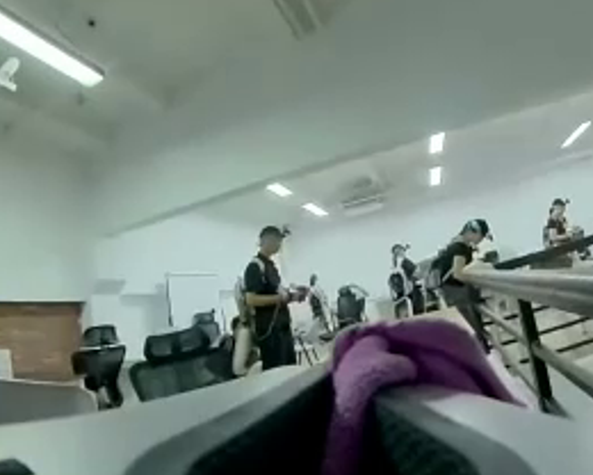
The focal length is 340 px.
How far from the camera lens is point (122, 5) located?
2140 millimetres

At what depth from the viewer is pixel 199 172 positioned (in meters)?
3.117

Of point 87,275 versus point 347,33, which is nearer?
point 347,33

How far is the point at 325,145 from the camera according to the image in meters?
2.672

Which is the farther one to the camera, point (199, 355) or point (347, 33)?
point (347, 33)

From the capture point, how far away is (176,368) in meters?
1.722

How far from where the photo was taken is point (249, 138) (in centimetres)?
293.4

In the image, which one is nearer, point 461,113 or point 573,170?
point 461,113

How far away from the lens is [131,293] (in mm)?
3935

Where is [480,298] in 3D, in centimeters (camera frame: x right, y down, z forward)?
(123.1, 43.6, 214.0)

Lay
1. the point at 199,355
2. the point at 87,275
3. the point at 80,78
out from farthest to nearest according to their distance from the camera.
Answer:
the point at 87,275 → the point at 80,78 → the point at 199,355

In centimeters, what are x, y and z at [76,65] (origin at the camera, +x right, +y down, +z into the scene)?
(-156.5, -114.2, 203.9)

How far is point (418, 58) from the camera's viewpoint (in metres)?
2.388

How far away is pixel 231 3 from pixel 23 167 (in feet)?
8.475

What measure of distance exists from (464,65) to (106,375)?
391.7 centimetres

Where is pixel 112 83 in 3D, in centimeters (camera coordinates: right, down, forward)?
(-175.8, -139.0, 288.4)

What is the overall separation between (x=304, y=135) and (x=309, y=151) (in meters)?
0.146

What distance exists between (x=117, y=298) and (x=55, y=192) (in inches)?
51.64

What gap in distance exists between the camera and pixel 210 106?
3111 millimetres

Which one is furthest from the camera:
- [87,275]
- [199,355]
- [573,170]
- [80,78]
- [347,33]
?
[573,170]

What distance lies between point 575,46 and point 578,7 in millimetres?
349

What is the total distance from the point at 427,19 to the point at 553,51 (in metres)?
1.054

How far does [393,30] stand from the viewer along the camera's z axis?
96.85 inches
